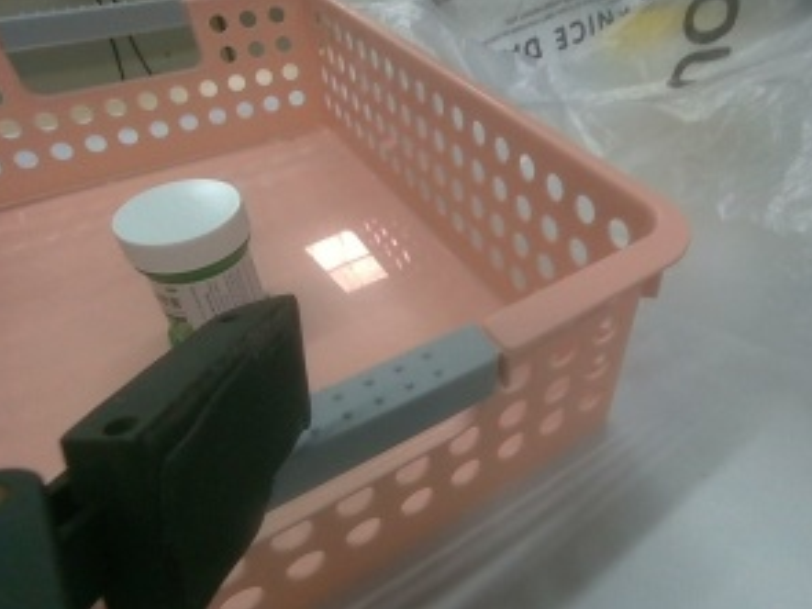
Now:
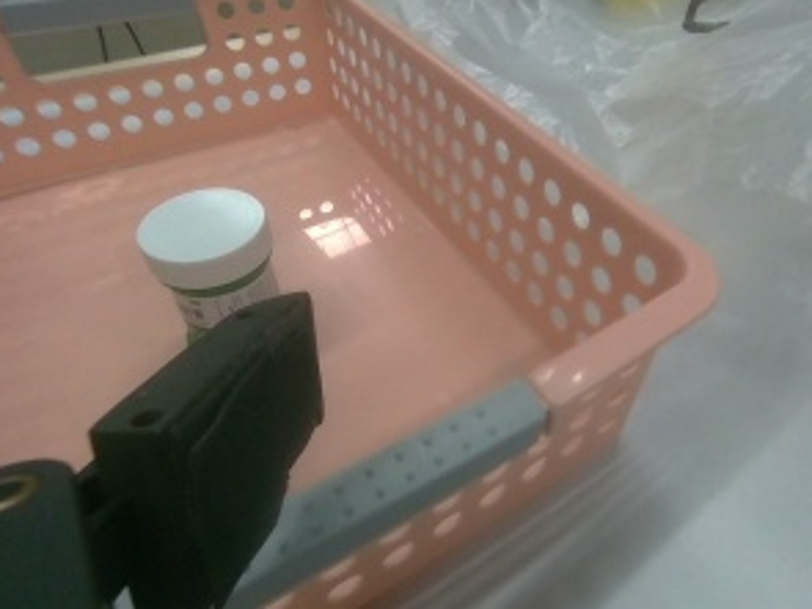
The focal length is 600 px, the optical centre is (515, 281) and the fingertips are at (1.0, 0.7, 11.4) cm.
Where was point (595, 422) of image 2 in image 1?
[575, 396]
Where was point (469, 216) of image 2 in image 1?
[453, 207]
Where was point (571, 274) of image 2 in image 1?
[549, 250]
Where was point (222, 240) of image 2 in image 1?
[198, 222]
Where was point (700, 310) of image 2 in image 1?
[670, 259]
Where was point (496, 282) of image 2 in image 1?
[482, 272]
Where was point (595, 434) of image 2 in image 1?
[577, 410]
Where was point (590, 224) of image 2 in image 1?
[564, 194]
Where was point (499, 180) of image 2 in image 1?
[478, 164]
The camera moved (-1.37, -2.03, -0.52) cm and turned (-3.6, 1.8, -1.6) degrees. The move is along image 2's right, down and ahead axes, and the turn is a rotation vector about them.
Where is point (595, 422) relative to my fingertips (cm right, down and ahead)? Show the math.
Match in image 1: (575, 396)
Lens distortion: small
Without the rotation = (575, 396) rotated by (3.6, -1.8, 1.6) degrees = (553, 358)
Disparity in y = 358 - 422 = -64 px
Pixels from centre = 358 - 281 = 77 px
Depth = (focal length * move down - pixels from centre * move ahead) / disparity = (600 * (-2.03) - 77 * (-0.52)) / (-64) = (-1218 - (-40.04)) / (-64) = -1177.96 / (-64) = 18.4 cm
Right of the camera = (x - centre x) * depth / focal length = (595 - 515) * 18.4 / 600 = 2.5 cm
Down from the camera = (y - centre y) * depth / focal length = (422 - 281) * 18.4 / 600 = 4.3 cm
Offset = (right, down, depth) - fingertips = (2.5, 4.3, 18.4) - (1.0, 0.7, 11.4) = (1.5, 3.6, 7.0) cm
Would closing now pinch that exact spot? no
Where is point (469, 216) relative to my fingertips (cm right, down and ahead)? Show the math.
Match in image 1: (453, 207)
Lens distortion: small
Without the rotation = (453, 207) rotated by (3.6, -1.8, 1.6) degrees = (436, 166)
Disparity in y = 166 - 216 = -50 px
Pixels from centre = 166 - 281 = -115 px
Depth = (focal length * move down - pixels from centre * move ahead) / disparity = (600 * (-2.03) - (-115) * (-0.52)) / (-50) = (-1218 - 59.8) / (-50) = -1277.8 / (-50) = 25.6 cm
Right of the camera = (x - centre x) * depth / focal length = (469 - 515) * 25.6 / 600 = -2.0 cm
Down from the camera = (y - centre y) * depth / focal length = (216 - 281) * 25.6 / 600 = -2.8 cm
Offset = (right, down, depth) - fingertips = (-2.0, -2.8, 25.6) - (1.0, 0.7, 11.4) = (-3.0, -3.5, 14.2) cm
Would closing now pinch that exact spot? no
